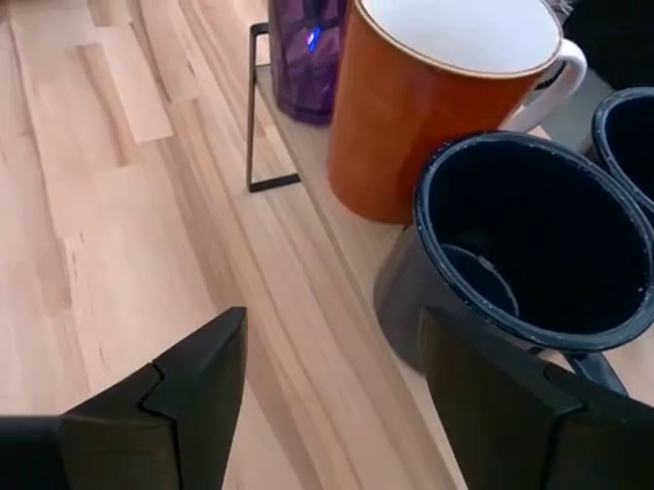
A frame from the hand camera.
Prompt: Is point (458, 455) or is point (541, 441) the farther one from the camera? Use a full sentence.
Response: Out of point (458, 455) and point (541, 441), the one further from the camera is point (458, 455).

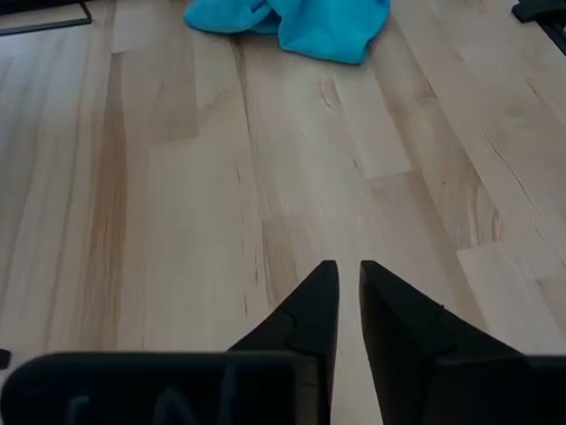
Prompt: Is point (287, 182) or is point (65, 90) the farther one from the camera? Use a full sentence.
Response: Out of point (287, 182) and point (65, 90), the one further from the camera is point (65, 90).

